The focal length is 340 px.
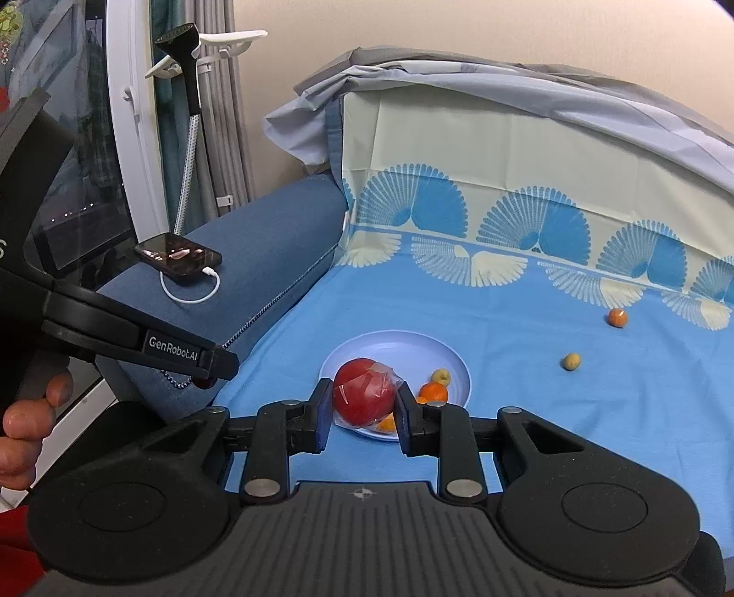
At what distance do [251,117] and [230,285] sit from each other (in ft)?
2.861

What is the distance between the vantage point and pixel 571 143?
59.3cm

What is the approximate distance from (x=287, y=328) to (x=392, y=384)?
17.86 inches

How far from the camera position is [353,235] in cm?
82.0

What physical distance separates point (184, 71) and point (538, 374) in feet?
3.381

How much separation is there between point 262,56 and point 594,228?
111.7 centimetres

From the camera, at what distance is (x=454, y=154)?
2.305 feet

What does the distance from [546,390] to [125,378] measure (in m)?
0.553

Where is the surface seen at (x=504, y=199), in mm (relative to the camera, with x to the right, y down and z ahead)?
(313, -242, 700)

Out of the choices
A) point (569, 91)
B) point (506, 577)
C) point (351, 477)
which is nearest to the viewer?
point (506, 577)

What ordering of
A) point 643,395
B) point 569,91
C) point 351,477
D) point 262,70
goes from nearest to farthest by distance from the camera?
point 351,477, point 643,395, point 569,91, point 262,70

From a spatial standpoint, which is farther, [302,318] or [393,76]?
[393,76]

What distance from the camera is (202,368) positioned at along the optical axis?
15.5 cm

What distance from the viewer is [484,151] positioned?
676 mm

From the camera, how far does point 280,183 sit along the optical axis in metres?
1.127

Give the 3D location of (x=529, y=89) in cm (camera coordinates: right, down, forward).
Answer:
(35.1, -46.6, 56.2)

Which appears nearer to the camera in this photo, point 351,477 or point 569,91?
point 351,477

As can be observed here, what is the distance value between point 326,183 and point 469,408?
63.3 cm

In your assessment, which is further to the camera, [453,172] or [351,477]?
[453,172]

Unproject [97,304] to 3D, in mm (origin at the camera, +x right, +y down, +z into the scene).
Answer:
(-102, -1, 102)

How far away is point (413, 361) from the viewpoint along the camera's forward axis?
48.8 cm

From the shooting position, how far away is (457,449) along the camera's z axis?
7.3 centimetres

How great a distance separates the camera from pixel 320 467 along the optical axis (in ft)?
1.160
